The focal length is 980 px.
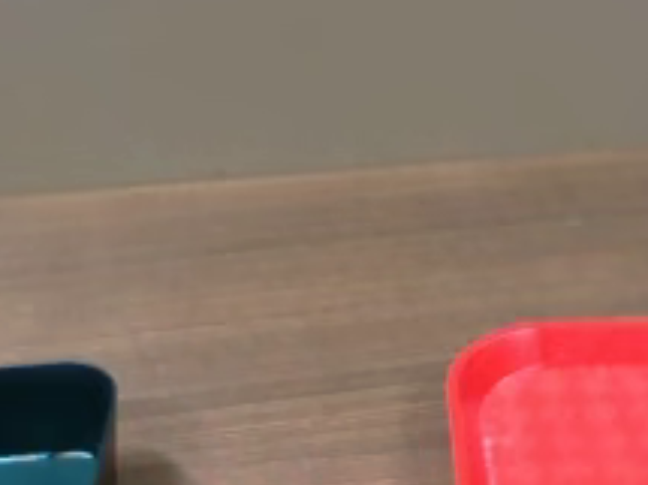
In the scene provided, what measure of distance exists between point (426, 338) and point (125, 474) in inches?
5.91

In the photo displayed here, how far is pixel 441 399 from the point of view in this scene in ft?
1.326

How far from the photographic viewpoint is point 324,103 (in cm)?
60.4

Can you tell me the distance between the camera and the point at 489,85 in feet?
1.976

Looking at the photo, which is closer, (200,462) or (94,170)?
(200,462)

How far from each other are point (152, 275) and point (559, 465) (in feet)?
0.799

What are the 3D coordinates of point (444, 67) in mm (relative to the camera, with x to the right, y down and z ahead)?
(73, -105, 596)

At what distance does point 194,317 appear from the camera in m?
0.475

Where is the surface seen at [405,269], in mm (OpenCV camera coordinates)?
(42, 14, 502)

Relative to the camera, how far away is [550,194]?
572 millimetres

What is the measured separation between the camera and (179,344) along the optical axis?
453 mm

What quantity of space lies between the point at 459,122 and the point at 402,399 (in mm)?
255

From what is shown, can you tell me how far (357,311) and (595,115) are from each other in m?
0.239

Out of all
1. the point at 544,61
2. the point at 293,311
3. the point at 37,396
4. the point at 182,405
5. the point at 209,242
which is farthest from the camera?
the point at 544,61

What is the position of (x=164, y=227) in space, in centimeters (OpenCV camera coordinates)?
(-9.1, -0.8, 56.3)

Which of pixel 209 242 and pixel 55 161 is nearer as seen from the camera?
pixel 209 242

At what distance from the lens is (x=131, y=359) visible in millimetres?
443

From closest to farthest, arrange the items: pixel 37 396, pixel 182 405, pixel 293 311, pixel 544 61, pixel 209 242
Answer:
pixel 37 396, pixel 182 405, pixel 293 311, pixel 209 242, pixel 544 61

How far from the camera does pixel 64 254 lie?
54.3 centimetres

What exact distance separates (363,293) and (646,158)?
23.2cm

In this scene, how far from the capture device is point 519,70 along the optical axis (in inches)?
23.57

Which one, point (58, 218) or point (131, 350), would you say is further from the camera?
point (58, 218)

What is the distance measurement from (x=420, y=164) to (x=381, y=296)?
160mm
